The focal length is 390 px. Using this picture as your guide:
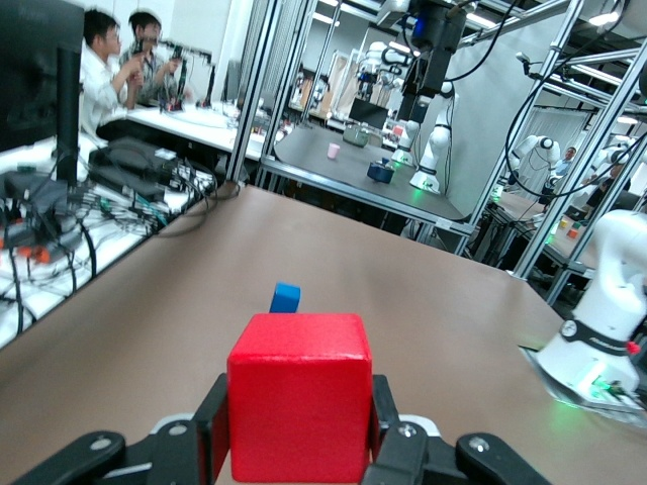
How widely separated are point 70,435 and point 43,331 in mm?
189

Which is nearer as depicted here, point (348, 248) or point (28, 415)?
point (28, 415)

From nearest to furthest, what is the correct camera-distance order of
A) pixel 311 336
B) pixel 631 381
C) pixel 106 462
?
1. pixel 106 462
2. pixel 311 336
3. pixel 631 381

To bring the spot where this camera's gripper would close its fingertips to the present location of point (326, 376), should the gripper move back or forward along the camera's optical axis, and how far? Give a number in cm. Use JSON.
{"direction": "back", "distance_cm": 2.9}

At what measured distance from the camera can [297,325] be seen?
0.163m

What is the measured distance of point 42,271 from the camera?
0.668m

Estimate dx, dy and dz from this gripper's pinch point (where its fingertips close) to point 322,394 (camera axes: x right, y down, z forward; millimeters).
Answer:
(9, -11, -29)

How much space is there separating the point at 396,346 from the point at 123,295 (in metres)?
0.532

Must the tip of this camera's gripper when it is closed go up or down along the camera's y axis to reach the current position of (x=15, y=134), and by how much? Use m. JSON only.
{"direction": "up", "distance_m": 0.299}

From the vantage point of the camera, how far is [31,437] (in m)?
0.418

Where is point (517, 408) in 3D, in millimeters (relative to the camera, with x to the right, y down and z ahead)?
(366, 312, 747)

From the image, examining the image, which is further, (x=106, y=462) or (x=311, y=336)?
(x=311, y=336)

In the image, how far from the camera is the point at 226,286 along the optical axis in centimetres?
81.6

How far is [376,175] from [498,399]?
2053mm

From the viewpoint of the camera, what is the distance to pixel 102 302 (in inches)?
25.47

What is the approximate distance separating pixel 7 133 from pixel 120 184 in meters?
0.267

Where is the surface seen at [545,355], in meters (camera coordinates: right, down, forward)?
(0.532, 0.264, 0.947)

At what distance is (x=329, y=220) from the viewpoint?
4.717 ft

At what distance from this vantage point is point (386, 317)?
910 millimetres

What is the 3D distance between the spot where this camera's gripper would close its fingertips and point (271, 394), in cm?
3.2

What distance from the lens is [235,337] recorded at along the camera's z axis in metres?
0.673

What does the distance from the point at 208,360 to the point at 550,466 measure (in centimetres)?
57.9

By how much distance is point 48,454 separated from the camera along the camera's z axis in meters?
0.408

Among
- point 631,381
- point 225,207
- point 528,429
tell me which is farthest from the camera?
point 225,207

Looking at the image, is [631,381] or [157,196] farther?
[157,196]

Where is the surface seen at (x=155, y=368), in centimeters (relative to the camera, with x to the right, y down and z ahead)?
(-24.5, 17.3, 55.6)

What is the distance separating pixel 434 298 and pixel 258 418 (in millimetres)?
1018
